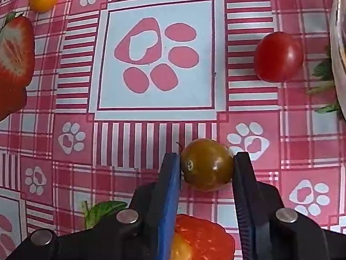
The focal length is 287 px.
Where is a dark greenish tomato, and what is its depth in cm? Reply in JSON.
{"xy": [207, 164], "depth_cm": 11.1}
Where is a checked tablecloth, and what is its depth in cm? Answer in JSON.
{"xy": [161, 50], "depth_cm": 15.3}
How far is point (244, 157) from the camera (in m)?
0.113
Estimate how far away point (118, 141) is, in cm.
14.5
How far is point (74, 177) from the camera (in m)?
0.145
